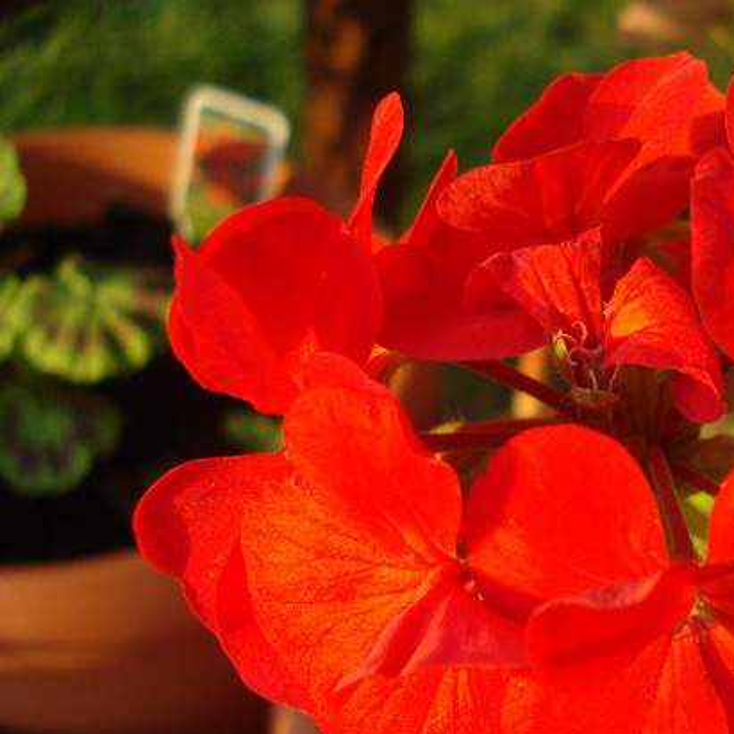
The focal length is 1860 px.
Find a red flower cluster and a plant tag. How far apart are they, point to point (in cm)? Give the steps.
Red flower cluster: pixel (586, 497), depth ≈ 18.9 cm
Plant tag: pixel (224, 158), depth ≈ 36.4 cm
Difference across the image ≈ 9.8 cm
Depth difference = 36.4 - 18.9 = 17.5 cm
Straight-line distance = √(difference across the image² + depth difference²) = √(9.8² + 17.5²) = 20.1 cm
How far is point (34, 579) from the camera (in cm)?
30.7
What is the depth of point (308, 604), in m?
0.200
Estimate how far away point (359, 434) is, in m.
0.187
